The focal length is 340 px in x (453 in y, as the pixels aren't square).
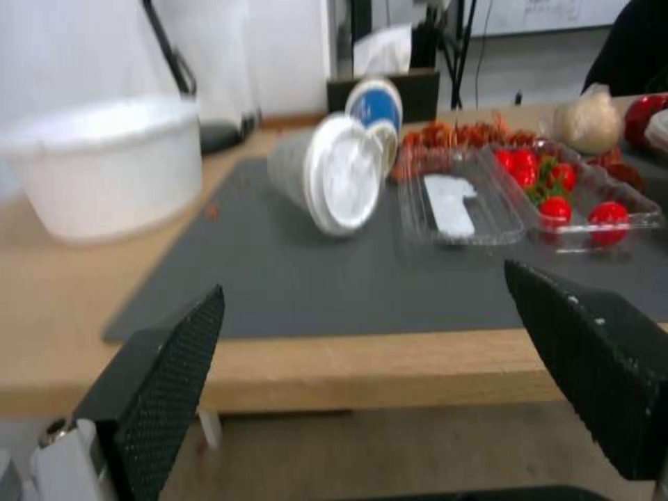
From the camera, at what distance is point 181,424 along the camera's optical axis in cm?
8.9

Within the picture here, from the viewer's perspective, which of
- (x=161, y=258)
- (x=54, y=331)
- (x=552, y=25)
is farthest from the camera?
(x=552, y=25)

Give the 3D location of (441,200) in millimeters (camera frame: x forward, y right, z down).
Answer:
(357, 115, -42)

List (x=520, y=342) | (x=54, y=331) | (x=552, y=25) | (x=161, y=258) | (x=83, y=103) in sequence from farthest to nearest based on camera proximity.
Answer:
(x=552, y=25)
(x=83, y=103)
(x=161, y=258)
(x=54, y=331)
(x=520, y=342)

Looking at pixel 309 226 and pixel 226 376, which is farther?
pixel 309 226

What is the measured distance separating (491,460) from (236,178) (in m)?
0.965

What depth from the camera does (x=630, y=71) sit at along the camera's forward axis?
1530 millimetres

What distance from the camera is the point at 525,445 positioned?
1.034 metres

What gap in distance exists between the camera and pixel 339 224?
32.5 cm

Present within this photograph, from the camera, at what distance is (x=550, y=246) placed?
299 mm

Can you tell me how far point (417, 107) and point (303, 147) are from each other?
449 millimetres

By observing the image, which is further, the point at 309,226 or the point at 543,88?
the point at 543,88

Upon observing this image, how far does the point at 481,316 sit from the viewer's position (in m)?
0.244

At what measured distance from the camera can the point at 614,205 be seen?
0.936ft

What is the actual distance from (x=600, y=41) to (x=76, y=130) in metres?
3.318

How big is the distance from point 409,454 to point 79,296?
96.6 cm

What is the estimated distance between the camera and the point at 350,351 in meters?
0.232

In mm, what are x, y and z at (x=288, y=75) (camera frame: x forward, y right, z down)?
(745, -98, -295)

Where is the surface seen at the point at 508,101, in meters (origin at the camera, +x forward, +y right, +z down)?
(2.707, 1.417, -0.921)

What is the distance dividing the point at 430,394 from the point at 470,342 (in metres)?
0.040

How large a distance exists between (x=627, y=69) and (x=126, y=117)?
201.6 centimetres

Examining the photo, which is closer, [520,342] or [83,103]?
[520,342]

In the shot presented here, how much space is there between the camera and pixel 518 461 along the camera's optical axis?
1000mm
